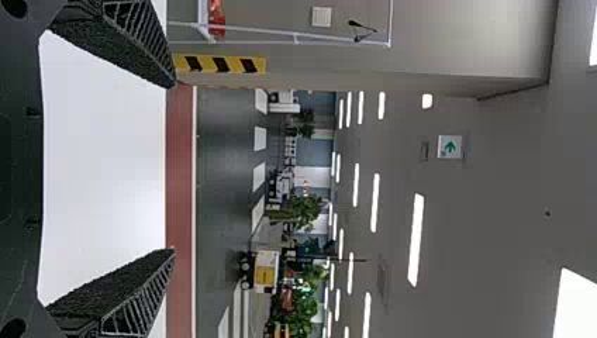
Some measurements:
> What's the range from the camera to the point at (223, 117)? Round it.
About 417cm.
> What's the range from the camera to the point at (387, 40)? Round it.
About 199cm.
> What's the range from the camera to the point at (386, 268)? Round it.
About 558cm.
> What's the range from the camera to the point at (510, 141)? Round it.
About 236cm.
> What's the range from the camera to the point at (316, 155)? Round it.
About 1053cm.
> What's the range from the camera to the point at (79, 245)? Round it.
About 39cm.
